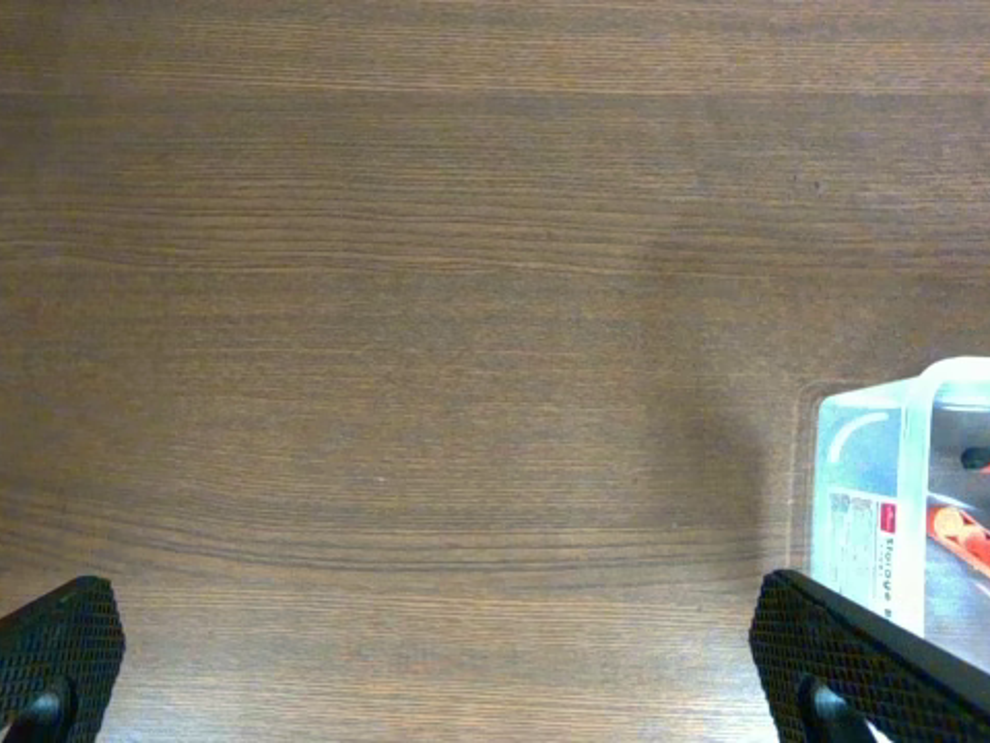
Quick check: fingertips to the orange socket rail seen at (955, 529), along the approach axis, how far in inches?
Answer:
about 7.6 in
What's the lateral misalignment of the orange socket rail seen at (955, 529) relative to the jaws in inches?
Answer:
10.1 in to the right
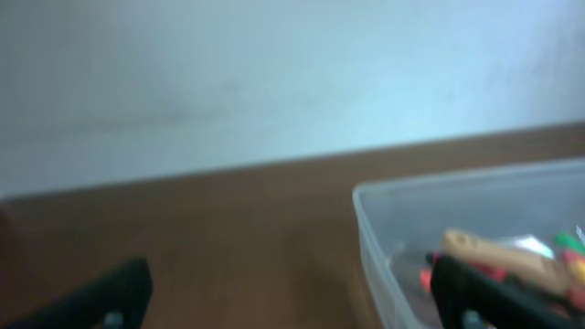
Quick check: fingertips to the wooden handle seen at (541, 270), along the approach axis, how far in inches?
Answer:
about 5.6 in
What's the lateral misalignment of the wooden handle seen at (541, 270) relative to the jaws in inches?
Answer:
9.5 in to the right
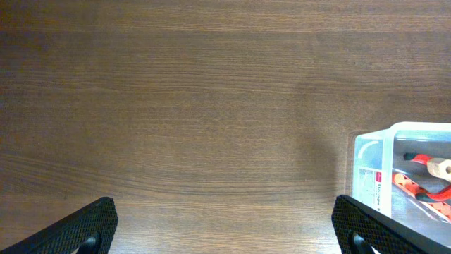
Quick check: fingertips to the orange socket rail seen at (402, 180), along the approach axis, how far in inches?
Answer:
about 7.6 in
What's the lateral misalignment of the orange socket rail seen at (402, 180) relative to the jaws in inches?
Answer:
10.1 in to the right
